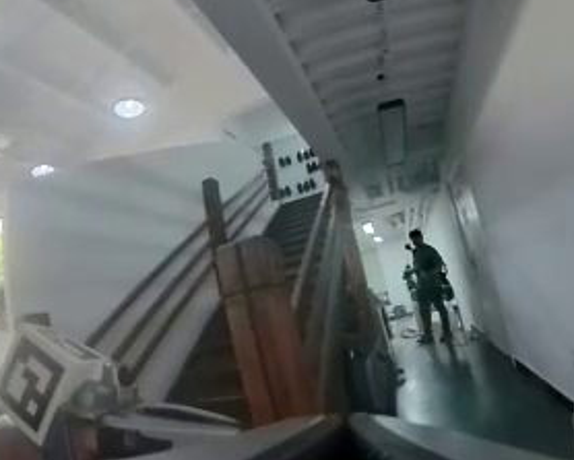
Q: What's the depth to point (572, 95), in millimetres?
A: Somewhere near 864 mm.
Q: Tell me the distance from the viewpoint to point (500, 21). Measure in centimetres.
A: I'd estimate 123.2 cm.
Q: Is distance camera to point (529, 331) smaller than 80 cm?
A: No.
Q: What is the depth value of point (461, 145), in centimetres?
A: That's 273.0 cm.
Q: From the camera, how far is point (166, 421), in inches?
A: Approximately 8.3 in.
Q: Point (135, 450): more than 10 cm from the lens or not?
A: Yes.
